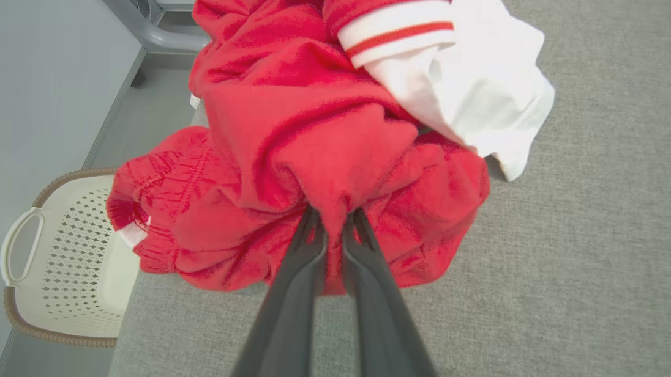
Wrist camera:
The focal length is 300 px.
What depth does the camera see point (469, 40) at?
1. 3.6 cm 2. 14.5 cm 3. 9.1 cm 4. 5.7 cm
2
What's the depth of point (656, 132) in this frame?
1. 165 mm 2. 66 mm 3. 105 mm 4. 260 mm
1
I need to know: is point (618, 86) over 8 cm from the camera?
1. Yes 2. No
1
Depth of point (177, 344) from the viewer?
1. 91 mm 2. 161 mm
2
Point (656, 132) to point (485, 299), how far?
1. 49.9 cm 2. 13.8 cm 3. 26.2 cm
2
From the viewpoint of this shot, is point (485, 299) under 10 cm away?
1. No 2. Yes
1
